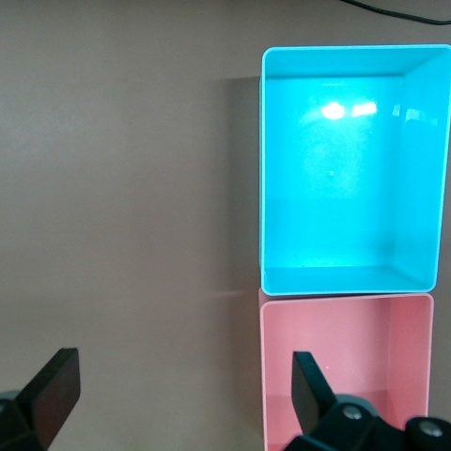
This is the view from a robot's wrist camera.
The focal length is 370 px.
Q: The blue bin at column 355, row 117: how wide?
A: ~24.9 cm
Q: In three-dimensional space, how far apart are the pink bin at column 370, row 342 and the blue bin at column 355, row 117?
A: ~37.0 cm
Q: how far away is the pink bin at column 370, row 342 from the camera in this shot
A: ~61.1 cm
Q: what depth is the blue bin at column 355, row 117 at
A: ~55.7 cm
